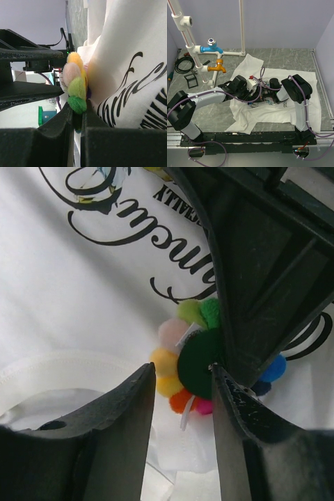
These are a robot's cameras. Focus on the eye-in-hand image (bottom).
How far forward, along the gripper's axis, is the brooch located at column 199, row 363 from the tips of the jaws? 0.6 centimeters.
